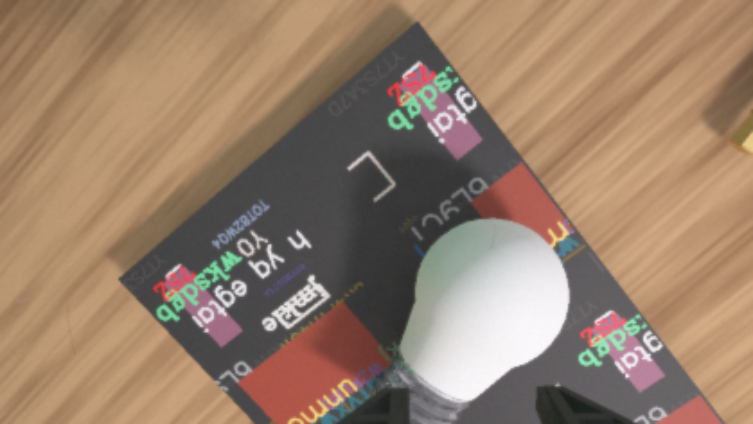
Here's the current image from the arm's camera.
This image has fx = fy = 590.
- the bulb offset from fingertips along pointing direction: 5 cm.
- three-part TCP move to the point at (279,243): 5 cm left, then 0 cm up, then 9 cm forward.
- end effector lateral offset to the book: 3 cm left.
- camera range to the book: 19 cm.
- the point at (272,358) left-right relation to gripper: Left.
